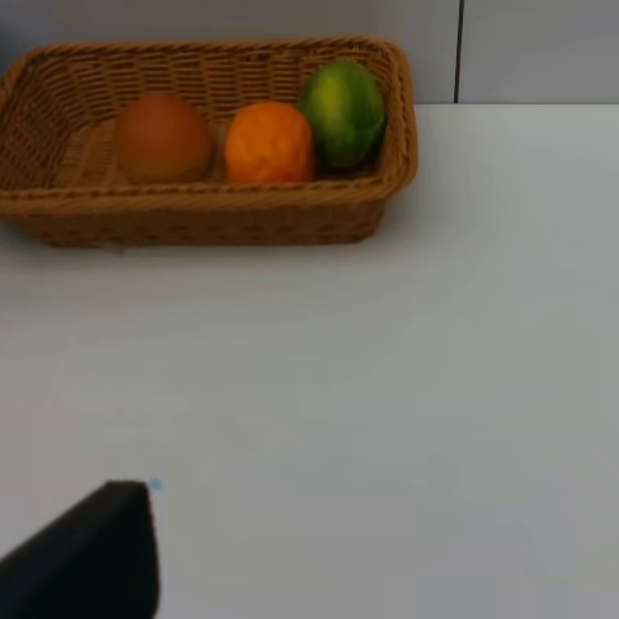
Before grasping the tan basket at [194, 221], should you move the gripper right? Reply YES or NO. NO
How far in front of the tool tip does the tan basket at [194, 221] sit along the gripper's axis, ignoring sideways offset, in cm? Digits only. 39.1
